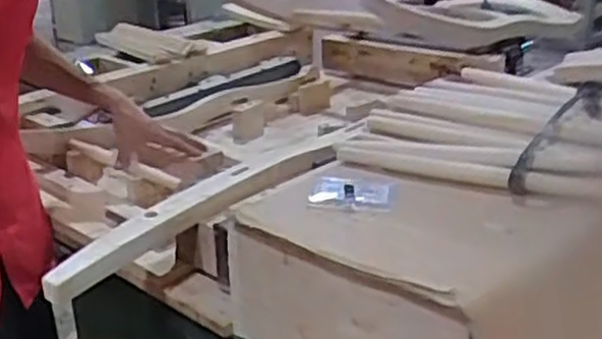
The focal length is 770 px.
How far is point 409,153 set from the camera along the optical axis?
0.98 meters

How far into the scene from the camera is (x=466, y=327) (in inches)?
28.51

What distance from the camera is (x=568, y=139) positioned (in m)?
0.92

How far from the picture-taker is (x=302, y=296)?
0.86 meters

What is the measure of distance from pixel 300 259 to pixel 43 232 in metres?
0.52

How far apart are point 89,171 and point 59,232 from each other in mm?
149

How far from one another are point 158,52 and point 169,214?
0.74 metres

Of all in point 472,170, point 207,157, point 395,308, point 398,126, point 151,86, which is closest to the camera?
point 395,308

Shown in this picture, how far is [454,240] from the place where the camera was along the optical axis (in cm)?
81.6

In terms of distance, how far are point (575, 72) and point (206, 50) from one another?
774 millimetres

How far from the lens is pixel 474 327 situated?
709 millimetres

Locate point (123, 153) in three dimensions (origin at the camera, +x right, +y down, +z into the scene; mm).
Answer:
(-306, -29, 1308)

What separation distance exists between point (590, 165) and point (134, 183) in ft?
2.21

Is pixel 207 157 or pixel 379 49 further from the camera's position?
pixel 379 49

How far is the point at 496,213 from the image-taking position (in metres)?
0.86

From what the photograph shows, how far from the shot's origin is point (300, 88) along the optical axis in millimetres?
1644

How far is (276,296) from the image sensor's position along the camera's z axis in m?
0.90

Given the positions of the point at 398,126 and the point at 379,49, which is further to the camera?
the point at 379,49

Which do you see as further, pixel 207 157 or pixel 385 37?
pixel 385 37

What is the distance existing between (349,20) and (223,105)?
0.32 m

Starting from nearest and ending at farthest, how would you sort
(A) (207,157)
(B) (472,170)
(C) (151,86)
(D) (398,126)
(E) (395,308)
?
(E) (395,308), (B) (472,170), (D) (398,126), (A) (207,157), (C) (151,86)

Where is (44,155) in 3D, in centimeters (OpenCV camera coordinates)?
(-48.8, -2.8, 142.7)

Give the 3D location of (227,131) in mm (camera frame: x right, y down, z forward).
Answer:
(-145, -74, 1513)
